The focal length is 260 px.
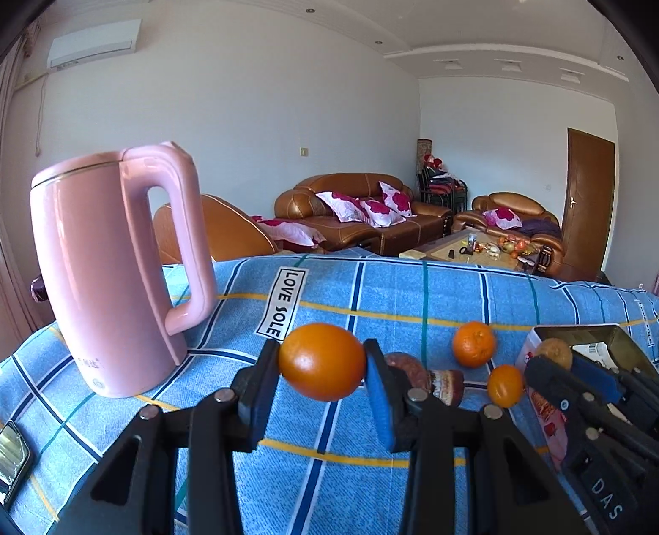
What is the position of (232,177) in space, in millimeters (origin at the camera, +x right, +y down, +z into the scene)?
(-851, -810, 2076)

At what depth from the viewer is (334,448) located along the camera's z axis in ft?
0.488

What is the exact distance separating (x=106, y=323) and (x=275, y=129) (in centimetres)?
252.5

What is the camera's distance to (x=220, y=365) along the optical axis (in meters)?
0.219

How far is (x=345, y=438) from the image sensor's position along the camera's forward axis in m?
0.157

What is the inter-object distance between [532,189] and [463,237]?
8.241 ft

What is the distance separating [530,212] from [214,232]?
376.9cm

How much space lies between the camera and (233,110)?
187.2 cm

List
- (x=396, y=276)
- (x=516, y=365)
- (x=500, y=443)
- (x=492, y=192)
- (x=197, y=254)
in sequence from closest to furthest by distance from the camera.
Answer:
(x=500, y=443) → (x=197, y=254) → (x=516, y=365) → (x=396, y=276) → (x=492, y=192)

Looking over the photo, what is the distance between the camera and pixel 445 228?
10.236ft

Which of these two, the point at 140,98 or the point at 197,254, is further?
the point at 140,98

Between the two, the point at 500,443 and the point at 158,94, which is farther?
the point at 158,94

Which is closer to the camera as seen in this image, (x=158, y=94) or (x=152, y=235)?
(x=152, y=235)

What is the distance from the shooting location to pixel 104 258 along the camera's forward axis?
5.62 inches

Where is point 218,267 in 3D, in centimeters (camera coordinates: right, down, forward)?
(-15.5, -0.1, 33.8)

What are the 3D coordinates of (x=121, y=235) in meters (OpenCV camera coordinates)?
(-0.163, -0.028, 0.154)

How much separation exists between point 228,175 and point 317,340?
7.513 ft

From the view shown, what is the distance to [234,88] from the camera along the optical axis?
1797 mm

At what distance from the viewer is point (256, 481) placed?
0.118m

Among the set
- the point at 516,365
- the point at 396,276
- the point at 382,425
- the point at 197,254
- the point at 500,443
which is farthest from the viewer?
the point at 396,276

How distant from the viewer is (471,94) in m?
3.097

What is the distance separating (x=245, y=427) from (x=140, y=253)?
0.596 feet

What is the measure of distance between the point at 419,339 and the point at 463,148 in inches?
173.78
